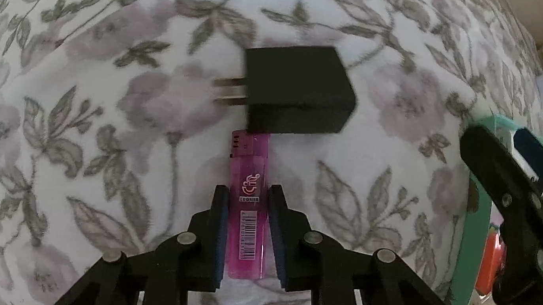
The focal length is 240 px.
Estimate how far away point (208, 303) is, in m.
0.110
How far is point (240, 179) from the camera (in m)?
0.110
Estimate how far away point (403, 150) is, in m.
0.132
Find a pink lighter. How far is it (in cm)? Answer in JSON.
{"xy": [249, 148], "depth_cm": 11.7}
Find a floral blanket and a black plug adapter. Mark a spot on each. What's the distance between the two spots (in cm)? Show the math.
Floral blanket: at (81, 134), depth ≈ 12.4 cm
Black plug adapter: at (300, 90), depth ≈ 10.1 cm
Offset in the image plane ≈ 12.5 cm
Depth offset = 12.4 − 10.1 = 2.3 cm
Distance = √(offset in the image plane² + depth offset²) = √(12.5² + 2.3²) = 12.7 cm
